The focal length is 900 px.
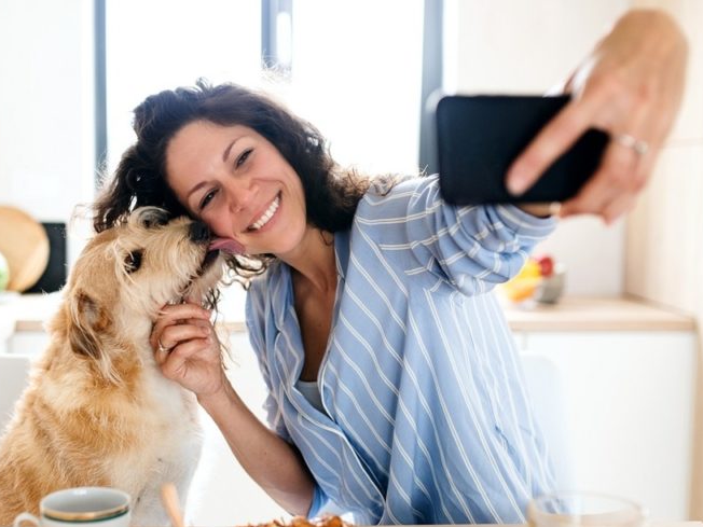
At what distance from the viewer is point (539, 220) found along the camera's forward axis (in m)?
1.14

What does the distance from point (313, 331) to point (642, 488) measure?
1956 mm

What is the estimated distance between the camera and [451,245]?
4.47ft

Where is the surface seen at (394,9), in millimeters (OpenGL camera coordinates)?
(189, 1144, -4059)

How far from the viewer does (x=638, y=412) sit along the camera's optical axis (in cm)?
325

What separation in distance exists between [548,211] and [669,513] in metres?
2.58

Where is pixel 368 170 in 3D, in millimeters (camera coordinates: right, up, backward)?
(34, 192, -1860)

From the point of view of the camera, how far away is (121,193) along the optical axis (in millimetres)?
1867

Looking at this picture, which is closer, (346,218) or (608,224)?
(608,224)

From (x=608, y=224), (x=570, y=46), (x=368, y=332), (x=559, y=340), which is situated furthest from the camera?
(x=570, y=46)

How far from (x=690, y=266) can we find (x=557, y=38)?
113 cm

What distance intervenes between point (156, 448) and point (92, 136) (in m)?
2.46

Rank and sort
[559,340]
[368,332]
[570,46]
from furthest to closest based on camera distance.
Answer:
[570,46] → [559,340] → [368,332]

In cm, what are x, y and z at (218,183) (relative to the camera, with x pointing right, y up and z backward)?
(-25, 15, -166)

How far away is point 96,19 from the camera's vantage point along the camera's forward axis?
3896 mm

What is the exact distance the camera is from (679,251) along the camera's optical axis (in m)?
3.37

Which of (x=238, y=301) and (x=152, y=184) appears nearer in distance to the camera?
(x=152, y=184)

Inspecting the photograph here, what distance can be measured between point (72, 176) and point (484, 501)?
2.69 meters

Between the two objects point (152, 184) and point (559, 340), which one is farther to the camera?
point (559, 340)

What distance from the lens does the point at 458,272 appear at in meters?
1.40

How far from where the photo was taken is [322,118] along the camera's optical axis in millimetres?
1913

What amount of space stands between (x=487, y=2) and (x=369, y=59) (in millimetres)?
597

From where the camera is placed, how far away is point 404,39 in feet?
13.4
